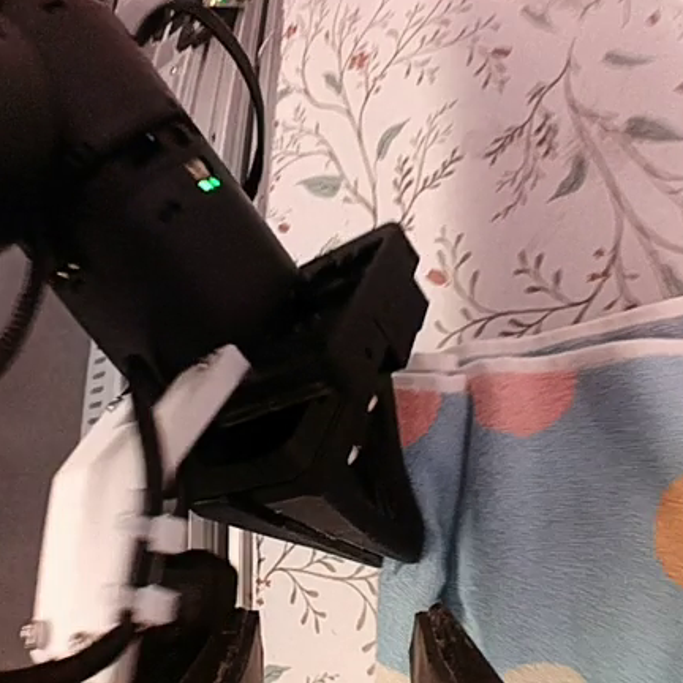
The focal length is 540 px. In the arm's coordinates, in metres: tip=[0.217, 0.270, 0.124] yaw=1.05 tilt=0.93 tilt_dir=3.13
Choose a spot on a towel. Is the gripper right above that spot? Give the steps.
Towel: at (623, 471)
Where the gripper would land: (499, 574)
Gap right in the image ≈ 0.048 m
Gap up in the image ≈ 0.031 m
Image right, in the arm's axes = (cos(yaw), sin(yaw)) = (cos(1.05), sin(1.05)) = (0.498, 0.867)
Image up, in the arm's axes = (-sin(yaw), cos(yaw)) = (-0.867, 0.498)
Move = gap right × image right + gap up × image up = 0.048 × (0.498, 0.867) + 0.031 × (-0.867, 0.498) = (-0.003, 0.057) m
Goal = tip + move = (0.217, 0.270) + (-0.003, 0.057) = (0.214, 0.327) m
Distance to move = √((-0.003)² + 0.057²) = 0.057 m
Lined up (within 0.02 m)? 0.057 ≥ 0.02, so no
